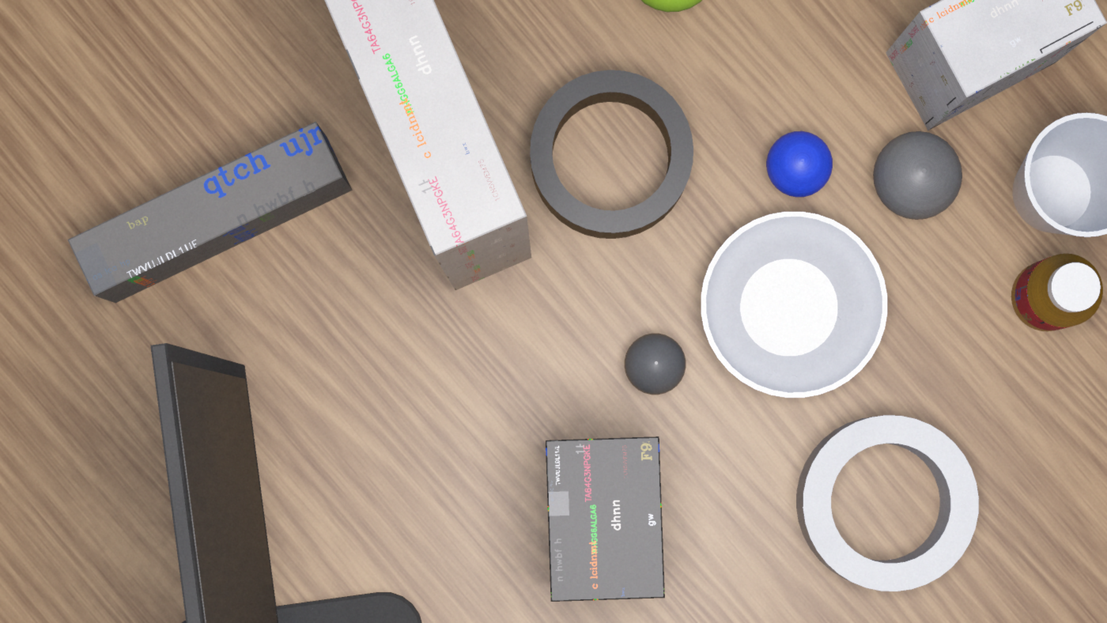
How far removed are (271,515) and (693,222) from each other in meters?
0.334

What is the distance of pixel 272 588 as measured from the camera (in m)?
1.581

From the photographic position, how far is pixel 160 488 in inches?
66.99

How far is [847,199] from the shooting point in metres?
1.712

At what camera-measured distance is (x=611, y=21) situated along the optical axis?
1.718m

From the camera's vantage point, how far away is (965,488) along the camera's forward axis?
1654 mm

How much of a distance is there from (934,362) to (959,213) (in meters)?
0.099

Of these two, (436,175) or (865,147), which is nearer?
(436,175)

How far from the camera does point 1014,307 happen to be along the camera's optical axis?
170.1 cm

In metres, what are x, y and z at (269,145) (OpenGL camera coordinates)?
(-0.177, 0.104, -1.630)

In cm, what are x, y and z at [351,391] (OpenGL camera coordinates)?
(-13.2, -5.2, -170.5)

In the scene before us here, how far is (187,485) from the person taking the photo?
128.2 centimetres

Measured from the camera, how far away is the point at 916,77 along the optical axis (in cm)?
166.0

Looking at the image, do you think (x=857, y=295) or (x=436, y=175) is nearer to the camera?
(x=436, y=175)

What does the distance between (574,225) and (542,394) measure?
11.5cm

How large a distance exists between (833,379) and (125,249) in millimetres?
455
